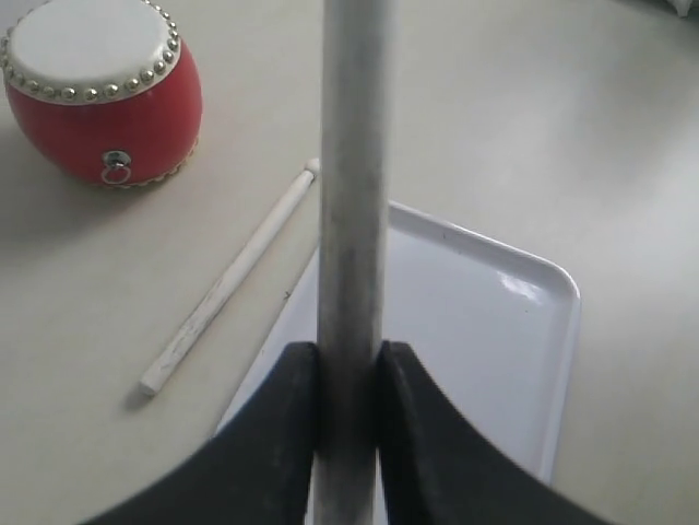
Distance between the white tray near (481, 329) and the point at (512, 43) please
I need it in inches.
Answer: 14.1
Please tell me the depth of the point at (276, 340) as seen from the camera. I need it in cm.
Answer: 37.4
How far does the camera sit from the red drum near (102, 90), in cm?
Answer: 36.5
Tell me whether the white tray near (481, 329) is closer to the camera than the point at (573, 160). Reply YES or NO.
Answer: YES.
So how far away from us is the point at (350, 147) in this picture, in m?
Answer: 0.095
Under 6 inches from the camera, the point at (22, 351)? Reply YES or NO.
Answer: NO.
